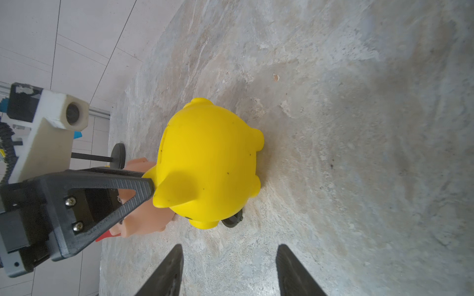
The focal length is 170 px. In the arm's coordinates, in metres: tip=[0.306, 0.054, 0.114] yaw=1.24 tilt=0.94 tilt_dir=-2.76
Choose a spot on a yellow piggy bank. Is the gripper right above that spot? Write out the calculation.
Yellow piggy bank: at (206, 181)
Spot straight below the gripper: (297, 226)
Offset right in the image ≈ -0.042 m
Offset up in the image ≈ 0.039 m
Image right, in the arm's axes = (cos(yaw), sin(yaw)) = (cos(1.24), sin(1.24)) = (0.325, 0.946)
Image up, in the arm's axes = (-sin(yaw), cos(yaw)) = (-0.946, 0.325)
Move = offset right · image right + offset up · image up = -0.042 · (0.325, 0.946) + 0.039 · (-0.946, 0.325) = (-0.051, -0.027) m
Target = tip + move = (0.306, 0.054) + (-0.051, -0.027) = (0.255, 0.027) m
Length of the move = √((-0.051)² + (-0.027)²) = 0.058 m
Lined up (within 0.02 m)? 0.058 ≥ 0.02, so no
